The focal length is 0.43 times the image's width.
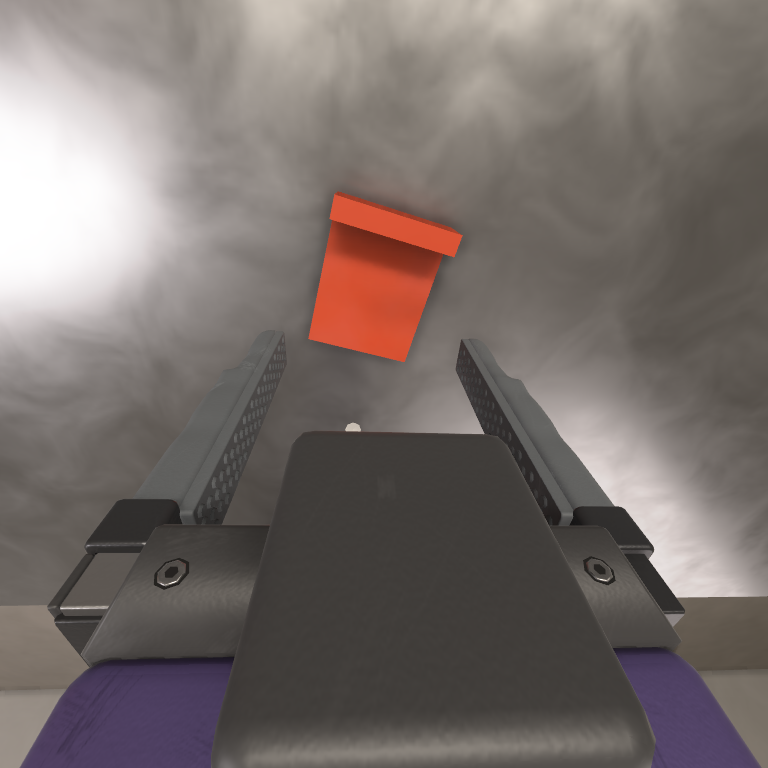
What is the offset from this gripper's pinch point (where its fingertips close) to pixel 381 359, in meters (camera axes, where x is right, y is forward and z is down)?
(0.003, 0.056, 0.000)

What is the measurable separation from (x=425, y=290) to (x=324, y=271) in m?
0.06

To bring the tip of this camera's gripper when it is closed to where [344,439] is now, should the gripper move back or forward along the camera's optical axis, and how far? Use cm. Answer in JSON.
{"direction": "back", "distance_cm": 11.9}

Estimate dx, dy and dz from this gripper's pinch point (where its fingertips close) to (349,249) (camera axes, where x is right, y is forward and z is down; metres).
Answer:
(-0.013, 0.018, -0.055)

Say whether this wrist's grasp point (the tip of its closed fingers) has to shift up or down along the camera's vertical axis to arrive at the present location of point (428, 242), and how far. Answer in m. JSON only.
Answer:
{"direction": "up", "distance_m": 0.050}

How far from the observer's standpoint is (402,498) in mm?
41

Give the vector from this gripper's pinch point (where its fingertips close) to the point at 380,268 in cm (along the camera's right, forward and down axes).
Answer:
(0.3, 2.3, -4.7)

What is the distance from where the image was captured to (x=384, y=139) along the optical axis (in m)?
0.17

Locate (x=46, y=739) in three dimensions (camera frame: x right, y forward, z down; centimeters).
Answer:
(-3.5, 3.7, 3.7)

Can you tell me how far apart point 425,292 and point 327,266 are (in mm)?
55

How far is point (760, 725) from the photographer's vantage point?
7.899 ft

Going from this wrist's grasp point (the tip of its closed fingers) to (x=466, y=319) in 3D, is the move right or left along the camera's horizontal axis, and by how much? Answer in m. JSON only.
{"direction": "right", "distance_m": 0.054}

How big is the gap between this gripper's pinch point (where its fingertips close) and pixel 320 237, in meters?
0.07

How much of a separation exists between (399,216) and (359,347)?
80mm

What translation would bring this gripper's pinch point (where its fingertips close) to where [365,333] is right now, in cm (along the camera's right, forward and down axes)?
(-0.6, 4.2, -1.4)

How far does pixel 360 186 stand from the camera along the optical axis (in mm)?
174

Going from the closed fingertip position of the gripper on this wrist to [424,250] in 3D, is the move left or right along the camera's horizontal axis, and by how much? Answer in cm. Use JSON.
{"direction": "right", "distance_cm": 2.6}

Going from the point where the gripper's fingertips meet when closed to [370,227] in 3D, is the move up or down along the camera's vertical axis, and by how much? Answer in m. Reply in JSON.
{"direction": "up", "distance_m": 0.055}

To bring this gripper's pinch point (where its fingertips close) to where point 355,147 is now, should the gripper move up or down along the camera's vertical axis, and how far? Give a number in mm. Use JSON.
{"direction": "up", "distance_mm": 95}

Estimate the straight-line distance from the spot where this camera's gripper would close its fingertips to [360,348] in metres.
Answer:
0.05
